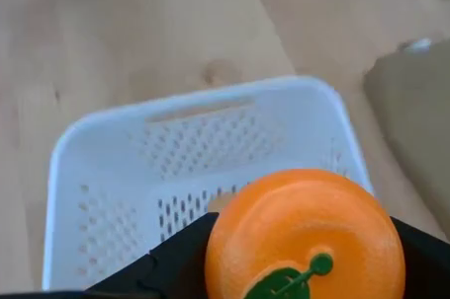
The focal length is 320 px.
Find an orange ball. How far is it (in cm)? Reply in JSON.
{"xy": [301, 216], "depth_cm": 7.3}
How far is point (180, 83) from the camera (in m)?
0.275
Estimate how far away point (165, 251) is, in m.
0.076
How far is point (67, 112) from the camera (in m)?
0.266
